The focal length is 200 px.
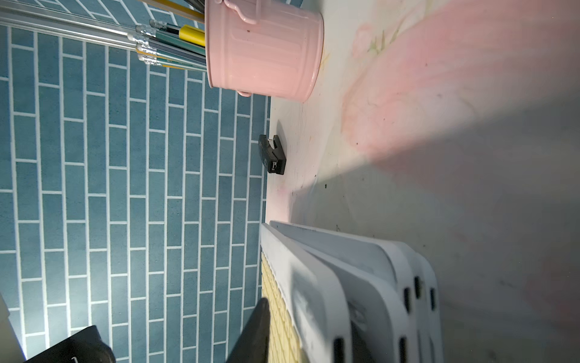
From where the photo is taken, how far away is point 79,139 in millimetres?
465

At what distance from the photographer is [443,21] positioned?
8.5 centimetres

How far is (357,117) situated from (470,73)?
7.4 cm

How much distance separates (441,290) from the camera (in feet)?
0.28

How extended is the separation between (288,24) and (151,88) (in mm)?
457

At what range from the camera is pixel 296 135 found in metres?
0.29

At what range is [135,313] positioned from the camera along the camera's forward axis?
53.3cm

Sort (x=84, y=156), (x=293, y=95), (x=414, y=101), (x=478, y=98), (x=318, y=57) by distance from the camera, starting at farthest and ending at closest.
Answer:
(x=84, y=156) → (x=293, y=95) → (x=318, y=57) → (x=414, y=101) → (x=478, y=98)

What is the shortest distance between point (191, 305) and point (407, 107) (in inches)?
26.66

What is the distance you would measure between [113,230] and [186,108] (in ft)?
1.09

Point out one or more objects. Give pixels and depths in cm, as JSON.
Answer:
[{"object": "black stapler", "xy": [272, 153], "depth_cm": 35.6}, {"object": "pink pencil cup", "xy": [266, 53], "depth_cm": 20.3}]

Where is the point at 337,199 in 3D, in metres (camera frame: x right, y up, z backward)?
(0.038, -0.009, -0.171)

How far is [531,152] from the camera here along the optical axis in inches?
2.36

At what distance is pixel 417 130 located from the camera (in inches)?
3.82

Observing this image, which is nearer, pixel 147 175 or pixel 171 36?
pixel 171 36

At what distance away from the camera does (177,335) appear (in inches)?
22.43

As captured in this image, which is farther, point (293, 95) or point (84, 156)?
point (84, 156)

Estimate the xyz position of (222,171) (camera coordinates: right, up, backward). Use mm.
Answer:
(-193, 40, -563)
